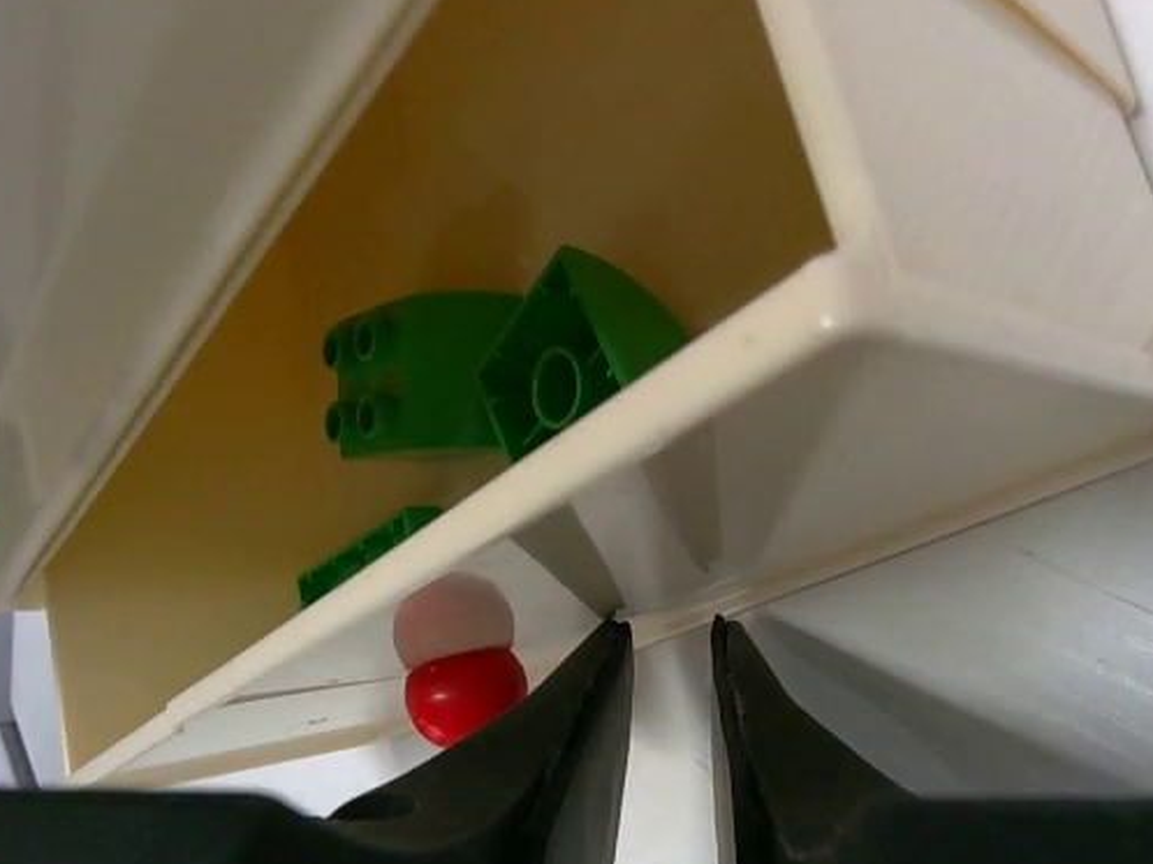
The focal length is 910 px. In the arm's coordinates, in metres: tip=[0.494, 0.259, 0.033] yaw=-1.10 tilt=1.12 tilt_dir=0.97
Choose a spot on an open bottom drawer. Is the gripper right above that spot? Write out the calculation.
Open bottom drawer: pixel (894, 297)
Going straight down, the gripper lands at: (670, 642)
Gap right in the image ≈ 0.081 m
Gap up in the image ≈ 0.028 m
Image right, in the arm's axes = (cos(yaw), sin(yaw)) = (cos(-1.10), sin(-1.10)) = (0.454, -0.891)
Image up, in the arm's axes = (-sin(yaw), cos(yaw)) = (0.891, 0.454)
Move = gap right * image right + gap up * image up = 0.081 * (0.454, -0.891) + 0.028 * (0.891, 0.454) = (0.062, -0.059) m
Target = tip + move = (0.494, 0.259) + (0.062, -0.059) = (0.556, 0.200) m
Distance to move = sqrt(0.062^2 + (-0.059)^2) = 0.086 m
Lined up (within 0.02 m)? 0.086 >= 0.02, so no
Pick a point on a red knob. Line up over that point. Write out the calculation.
Red knob: pixel (466, 693)
Going straight down, the gripper lands at: (670, 642)
Gap right in the image ≈ -0.023 m
Gap up in the image ≈ -0.008 m
Image right, in the arm's axes = (cos(yaw), sin(yaw)) = (cos(-1.10), sin(-1.10)) = (0.454, -0.891)
Image up, in the arm's axes = (-sin(yaw), cos(yaw)) = (0.891, 0.454)
Move = gap right * image right + gap up * image up = -0.023 * (0.454, -0.891) + (-0.008) * (0.891, 0.454) = (-0.018, 0.017) m
Target = tip + move = (0.494, 0.259) + (-0.018, 0.017) = (0.476, 0.276) m
Distance to move = sqrt((-0.018)^2 + 0.017^2) = 0.025 m
Already lined up (within 0.02 m)? 0.025 >= 0.02, so no
